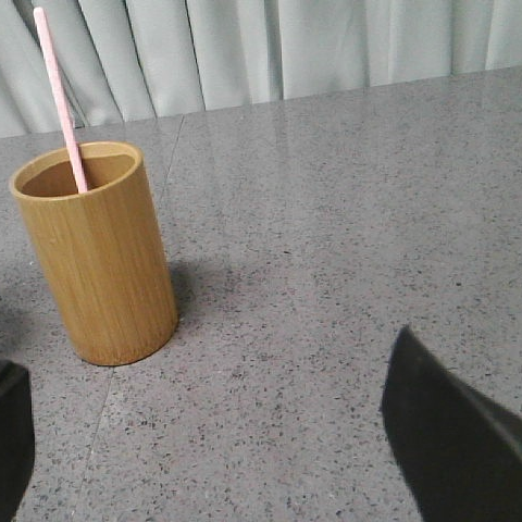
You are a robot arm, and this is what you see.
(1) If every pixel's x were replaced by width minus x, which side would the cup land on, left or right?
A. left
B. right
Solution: B. right
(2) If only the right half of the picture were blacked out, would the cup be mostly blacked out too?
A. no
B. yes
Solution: A. no
